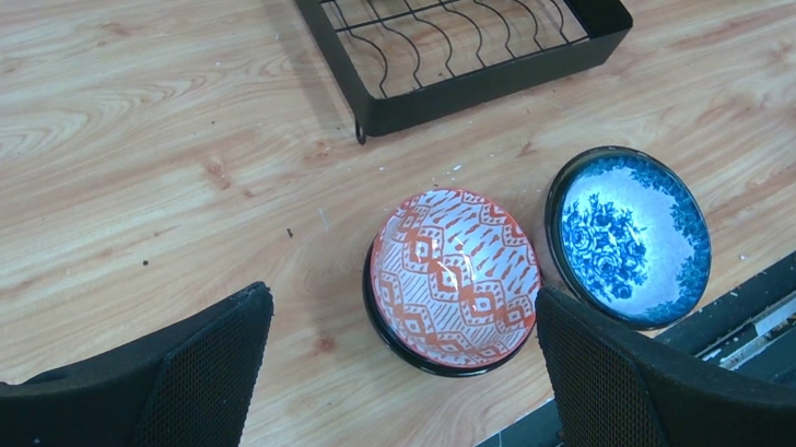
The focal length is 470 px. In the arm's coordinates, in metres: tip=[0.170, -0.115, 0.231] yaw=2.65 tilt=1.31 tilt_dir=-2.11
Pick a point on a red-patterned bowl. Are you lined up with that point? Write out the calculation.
Red-patterned bowl: pixel (452, 275)
Where the gripper would land if lowered vertically: (359, 380)
Offset right in the image ≈ 0.063 m
Offset up in the image ≈ 0.071 m
Image right, in the arm's axes = (cos(yaw), sin(yaw)) = (cos(2.65), sin(2.65)) = (-0.882, 0.472)
Image up, in the arm's axes = (-sin(yaw), cos(yaw)) = (-0.472, -0.882)
Move = offset right × image right + offset up × image up = 0.063 × (-0.882, 0.472) + 0.071 × (-0.472, -0.882) = (-0.089, -0.033) m
Target = tip + move = (0.170, -0.115) + (-0.089, -0.033) = (0.081, -0.148) m
Length of the move = √((-0.089)² + (-0.033)²) = 0.095 m
Lined up (within 0.02 m)? 0.095 ≥ 0.02, so no
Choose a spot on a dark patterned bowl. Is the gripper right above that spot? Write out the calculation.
Dark patterned bowl: pixel (622, 244)
Where the gripper would land if lowered vertically: (359, 380)
Offset right in the image ≈ 0.195 m
Offset up in the image ≈ 0.100 m
Image right, in the arm's axes = (cos(yaw), sin(yaw)) = (cos(2.65), sin(2.65)) = (-0.882, 0.472)
Image up, in the arm's axes = (-sin(yaw), cos(yaw)) = (-0.472, -0.882)
Move = offset right × image right + offset up × image up = 0.195 × (-0.882, 0.472) + 0.100 × (-0.472, -0.882) = (-0.219, 0.004) m
Target = tip + move = (0.170, -0.115) + (-0.219, 0.004) = (-0.049, -0.111) m
Length of the move = √((-0.219)² + 0.004²) = 0.219 m
Lined up (within 0.02 m)? 0.219 ≥ 0.02, so no
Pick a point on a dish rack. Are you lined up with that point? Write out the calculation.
Dish rack: pixel (439, 38)
Where the gripper would land if lowered vertically: (359, 380)
Offset right in the image ≈ 0.063 m
Offset up in the image ≈ 0.341 m
Image right, in the arm's axes = (cos(yaw), sin(yaw)) = (cos(2.65), sin(2.65)) = (-0.882, 0.472)
Image up, in the arm's axes = (-sin(yaw), cos(yaw)) = (-0.472, -0.882)
Move = offset right × image right + offset up × image up = 0.063 × (-0.882, 0.472) + 0.341 × (-0.472, -0.882) = (-0.217, -0.271) m
Target = tip + move = (0.170, -0.115) + (-0.217, -0.271) = (-0.047, -0.386) m
Length of the move = √((-0.217)² + (-0.271)²) = 0.347 m
Lined up (within 0.02 m)? 0.347 ≥ 0.02, so no
